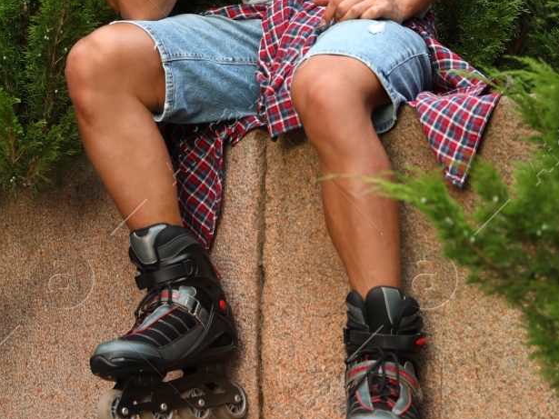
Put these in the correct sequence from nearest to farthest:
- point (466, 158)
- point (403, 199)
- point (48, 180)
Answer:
point (403, 199), point (466, 158), point (48, 180)

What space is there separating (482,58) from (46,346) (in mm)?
1486

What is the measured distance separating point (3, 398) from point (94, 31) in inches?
42.8

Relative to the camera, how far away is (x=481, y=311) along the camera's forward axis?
2.93 m

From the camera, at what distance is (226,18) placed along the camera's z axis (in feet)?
11.2

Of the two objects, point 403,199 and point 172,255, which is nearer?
point 403,199

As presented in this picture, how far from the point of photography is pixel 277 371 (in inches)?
126

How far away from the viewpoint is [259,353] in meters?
3.22

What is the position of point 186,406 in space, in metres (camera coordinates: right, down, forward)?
(-0.22, 0.46, 3.15)

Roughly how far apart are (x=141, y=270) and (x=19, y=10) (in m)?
0.78

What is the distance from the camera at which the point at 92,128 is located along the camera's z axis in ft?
10.2

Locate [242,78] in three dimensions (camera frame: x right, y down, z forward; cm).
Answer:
(-9, -33, 333)

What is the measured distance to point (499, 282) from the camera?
2271mm

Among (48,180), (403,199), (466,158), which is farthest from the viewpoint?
(48,180)

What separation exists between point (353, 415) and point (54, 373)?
3.56 ft

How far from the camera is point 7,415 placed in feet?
11.9

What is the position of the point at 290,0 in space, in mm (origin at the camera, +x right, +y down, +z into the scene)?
(28, -535, 3361)

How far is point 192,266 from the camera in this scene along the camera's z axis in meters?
3.09

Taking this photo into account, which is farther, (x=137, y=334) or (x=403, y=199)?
(x=137, y=334)

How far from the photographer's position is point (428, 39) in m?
3.26

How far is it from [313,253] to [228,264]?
0.78 ft

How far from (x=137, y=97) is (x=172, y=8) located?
0.51 meters

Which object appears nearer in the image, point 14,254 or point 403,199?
point 403,199
